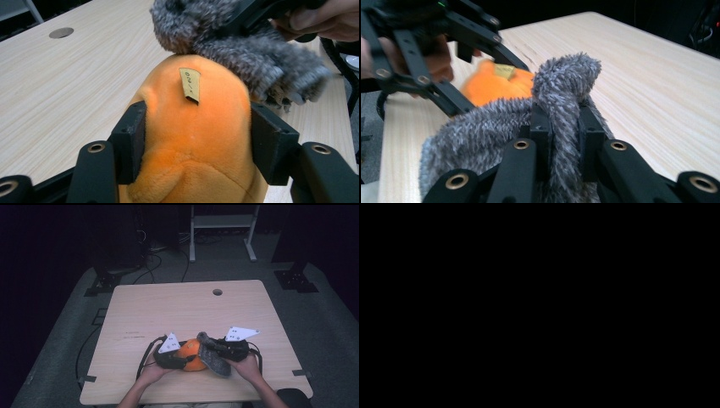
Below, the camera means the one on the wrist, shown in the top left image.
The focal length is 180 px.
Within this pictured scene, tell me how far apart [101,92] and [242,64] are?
0.699ft

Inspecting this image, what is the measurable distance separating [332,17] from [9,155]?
0.342 metres

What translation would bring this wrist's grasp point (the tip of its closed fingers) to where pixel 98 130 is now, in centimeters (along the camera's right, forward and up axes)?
(-10.6, 10.4, -2.7)

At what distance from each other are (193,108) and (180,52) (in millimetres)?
32

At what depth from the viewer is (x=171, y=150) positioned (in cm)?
8.5

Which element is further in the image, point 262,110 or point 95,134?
point 95,134

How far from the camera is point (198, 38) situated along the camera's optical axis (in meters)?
0.110

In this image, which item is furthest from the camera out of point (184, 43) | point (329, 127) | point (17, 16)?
point (17, 16)

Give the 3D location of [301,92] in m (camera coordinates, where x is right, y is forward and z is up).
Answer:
(0.072, 0.108, 0.005)

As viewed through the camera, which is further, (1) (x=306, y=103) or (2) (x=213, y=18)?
(1) (x=306, y=103)

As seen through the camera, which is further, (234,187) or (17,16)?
(17,16)

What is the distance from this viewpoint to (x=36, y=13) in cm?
161.6

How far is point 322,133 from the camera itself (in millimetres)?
206

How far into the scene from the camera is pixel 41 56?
332 mm

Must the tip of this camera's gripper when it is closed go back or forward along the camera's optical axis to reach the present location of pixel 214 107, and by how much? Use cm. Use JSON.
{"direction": "back", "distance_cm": 2.8}

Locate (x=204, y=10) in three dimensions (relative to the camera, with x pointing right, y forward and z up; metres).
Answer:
(0.014, 0.102, 0.051)

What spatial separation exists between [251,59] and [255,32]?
0.026 m

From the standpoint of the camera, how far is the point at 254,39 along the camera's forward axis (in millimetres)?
117

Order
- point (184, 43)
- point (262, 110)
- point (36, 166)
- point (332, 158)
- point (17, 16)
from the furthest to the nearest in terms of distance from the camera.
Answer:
point (17, 16)
point (36, 166)
point (184, 43)
point (262, 110)
point (332, 158)

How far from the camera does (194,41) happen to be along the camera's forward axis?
111 mm

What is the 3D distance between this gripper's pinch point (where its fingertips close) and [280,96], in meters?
0.057

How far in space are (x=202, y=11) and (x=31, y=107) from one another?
10.37 inches

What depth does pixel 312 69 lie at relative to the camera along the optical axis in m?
0.105

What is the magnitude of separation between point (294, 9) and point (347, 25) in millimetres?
75

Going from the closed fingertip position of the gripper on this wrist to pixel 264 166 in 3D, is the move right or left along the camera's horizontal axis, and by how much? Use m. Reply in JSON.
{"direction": "right", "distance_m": 0.027}

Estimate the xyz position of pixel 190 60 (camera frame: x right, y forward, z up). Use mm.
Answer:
(6, 99, 22)

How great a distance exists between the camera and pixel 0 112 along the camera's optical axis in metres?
0.243
